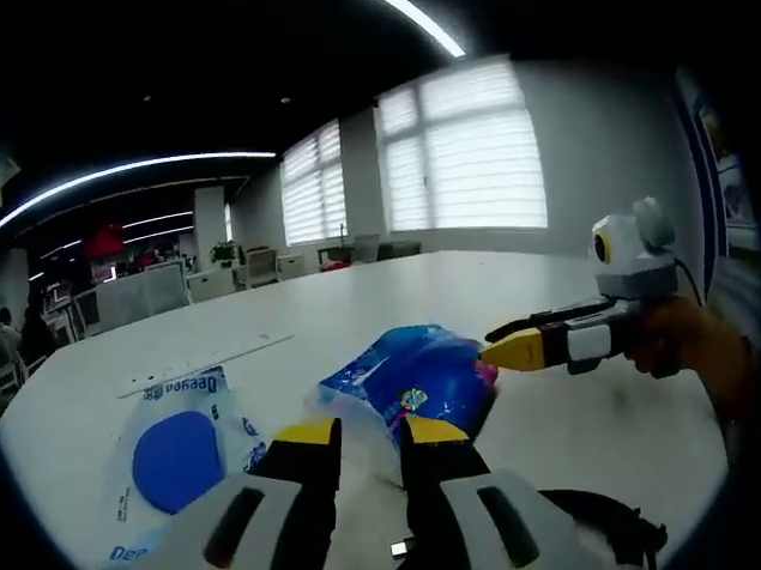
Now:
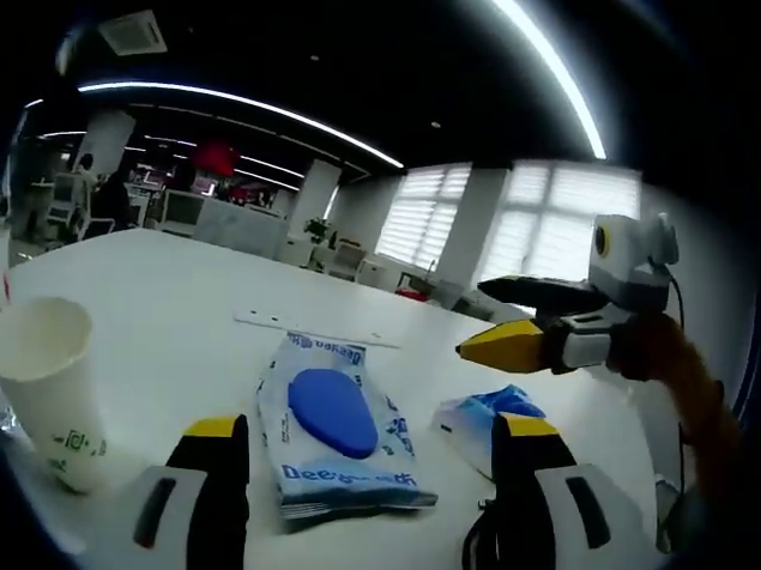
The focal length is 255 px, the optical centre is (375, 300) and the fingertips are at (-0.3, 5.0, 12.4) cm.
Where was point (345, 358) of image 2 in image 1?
[199, 390]
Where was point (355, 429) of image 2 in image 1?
[194, 480]
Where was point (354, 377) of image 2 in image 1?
[209, 410]
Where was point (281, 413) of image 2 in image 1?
[122, 489]
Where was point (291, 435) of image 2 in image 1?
[129, 511]
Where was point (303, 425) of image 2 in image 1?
[143, 495]
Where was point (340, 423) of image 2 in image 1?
[178, 478]
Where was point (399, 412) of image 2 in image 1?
[258, 435]
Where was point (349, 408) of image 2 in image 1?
[194, 454]
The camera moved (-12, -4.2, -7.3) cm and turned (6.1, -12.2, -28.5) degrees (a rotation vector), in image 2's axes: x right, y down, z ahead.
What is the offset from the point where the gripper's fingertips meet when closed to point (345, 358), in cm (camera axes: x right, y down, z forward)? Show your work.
Match in image 1: (199, 390)
Lens distortion: too large to triangulate
Depth by eye ≈ 29.5 cm
Right of the camera ≈ -3.6 cm
Down from the camera ≈ 6.9 cm
From the fingertips = (right, down, depth) − fingertips = (-3.6, 6.9, 29.5) − (-0.3, 5.0, 12.4) = (-3.3, 1.9, 17.1) cm
Between the fingers? no
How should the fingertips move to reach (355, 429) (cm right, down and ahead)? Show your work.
Match in image 1: (194, 480)
Lens distortion: too large to triangulate
Depth by eye ≈ 18.0 cm
Right of the camera ≈ -1.6 cm
Down from the camera ≈ 10.0 cm
From the fingertips = (right, down, depth) − fingertips = (-1.6, 10.0, 18.0) − (-0.3, 5.0, 12.4) = (-1.3, 5.0, 5.6) cm
Between the fingers? no
